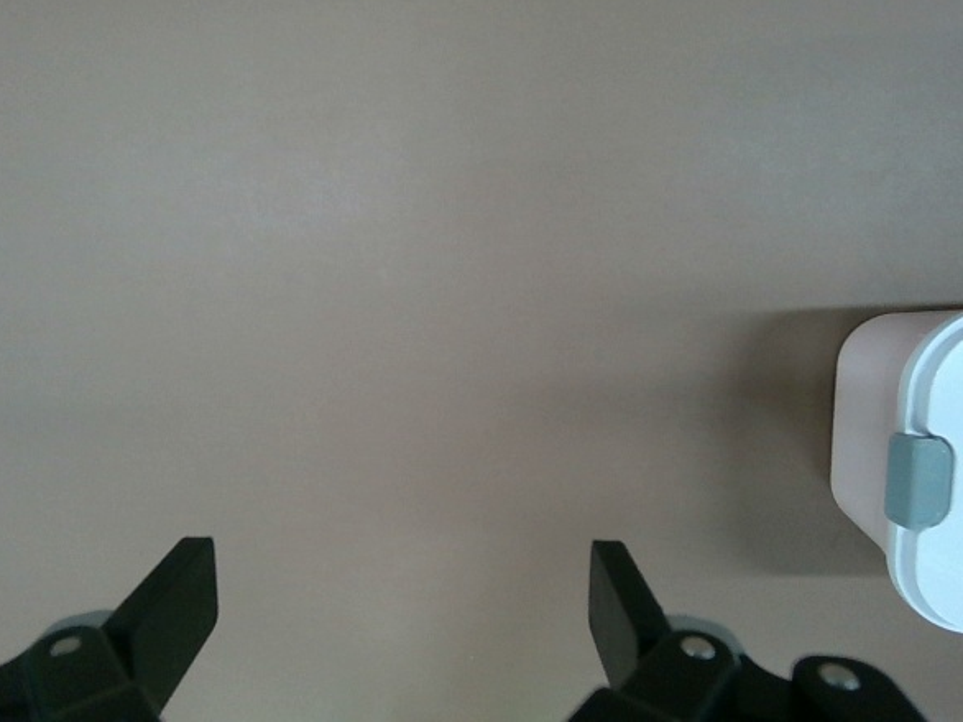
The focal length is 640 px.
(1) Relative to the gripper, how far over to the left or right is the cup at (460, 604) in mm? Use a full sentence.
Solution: I don't see any cup in this image.
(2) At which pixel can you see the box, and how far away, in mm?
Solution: (907, 476), 427 mm
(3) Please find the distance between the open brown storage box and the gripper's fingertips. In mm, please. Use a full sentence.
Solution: I'd need a view that shows the open brown storage box, and this one doesn't.
